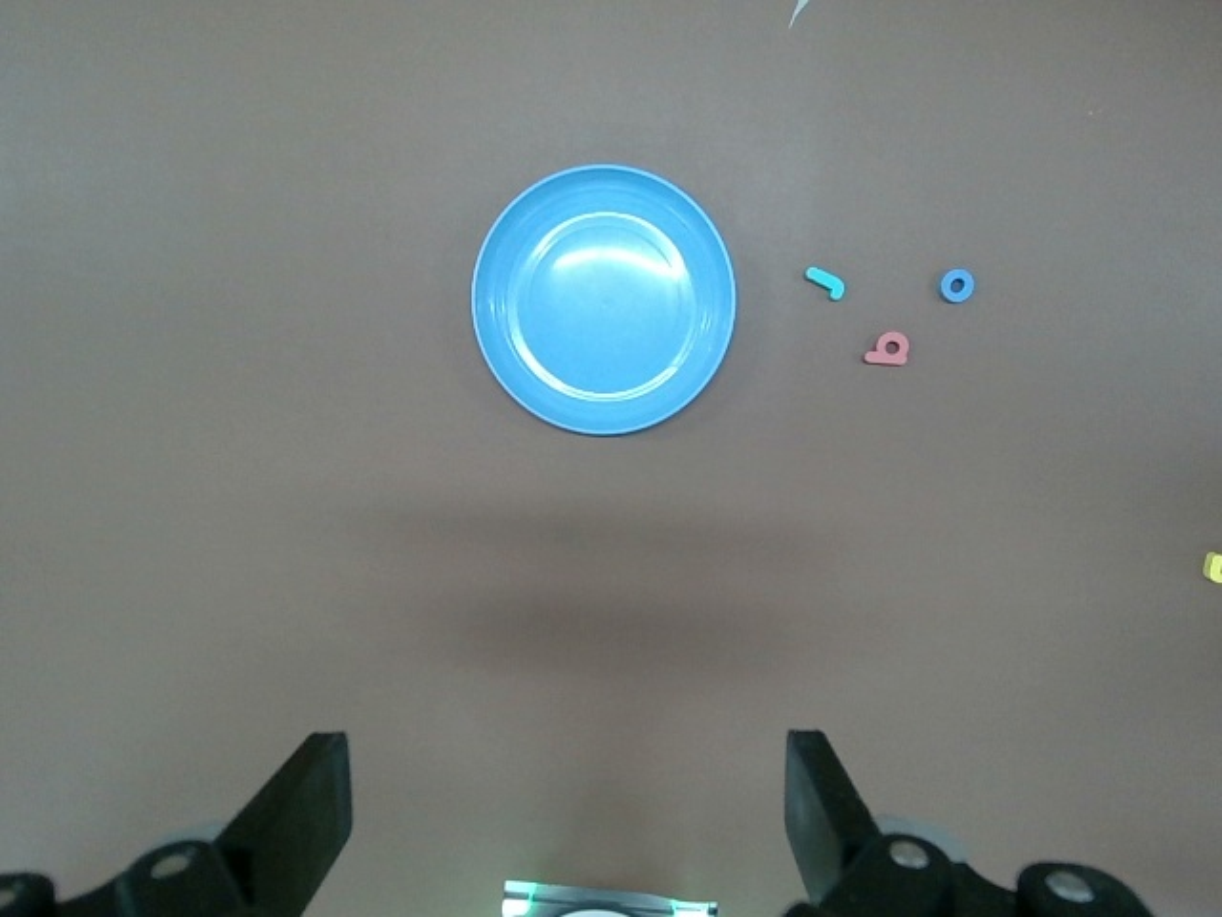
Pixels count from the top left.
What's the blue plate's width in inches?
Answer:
Approx. 7.7 in.
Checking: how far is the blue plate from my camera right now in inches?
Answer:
Approx. 22.3 in.
